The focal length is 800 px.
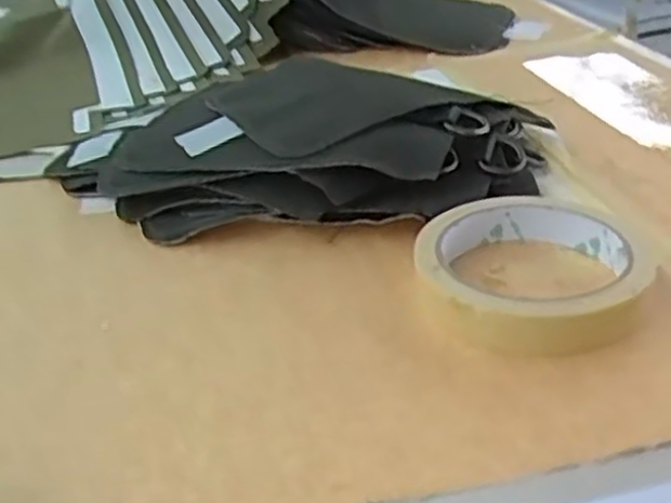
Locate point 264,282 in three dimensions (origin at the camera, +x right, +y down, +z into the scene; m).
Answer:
(-0.032, 0.014, 0.364)

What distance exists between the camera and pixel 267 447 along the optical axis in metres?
0.272

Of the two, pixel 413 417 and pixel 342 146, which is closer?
pixel 413 417

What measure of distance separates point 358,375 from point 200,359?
6.3 cm

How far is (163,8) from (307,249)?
36.6cm

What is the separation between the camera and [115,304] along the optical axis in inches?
13.89

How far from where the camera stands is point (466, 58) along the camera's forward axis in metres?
0.637

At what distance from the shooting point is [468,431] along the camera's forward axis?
0.277 metres

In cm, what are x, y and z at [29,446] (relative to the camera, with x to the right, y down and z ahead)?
(-10.7, 6.8, 28.1)

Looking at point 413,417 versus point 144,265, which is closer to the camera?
point 413,417

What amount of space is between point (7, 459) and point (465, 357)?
0.169 m

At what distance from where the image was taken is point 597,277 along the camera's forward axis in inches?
13.63

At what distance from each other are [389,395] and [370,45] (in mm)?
428

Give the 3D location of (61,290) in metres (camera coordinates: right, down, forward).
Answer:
(-0.126, 0.018, 0.367)

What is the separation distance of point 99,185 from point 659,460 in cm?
31.7

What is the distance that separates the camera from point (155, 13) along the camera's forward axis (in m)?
0.663

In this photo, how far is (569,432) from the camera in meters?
0.272

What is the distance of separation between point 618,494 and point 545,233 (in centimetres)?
15.4

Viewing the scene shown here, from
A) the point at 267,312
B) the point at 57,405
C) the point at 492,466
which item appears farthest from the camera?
the point at 267,312

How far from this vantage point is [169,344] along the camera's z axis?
327 mm

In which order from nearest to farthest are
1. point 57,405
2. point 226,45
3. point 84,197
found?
1. point 57,405
2. point 84,197
3. point 226,45

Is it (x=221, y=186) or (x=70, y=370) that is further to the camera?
(x=221, y=186)

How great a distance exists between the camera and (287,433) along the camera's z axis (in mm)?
279
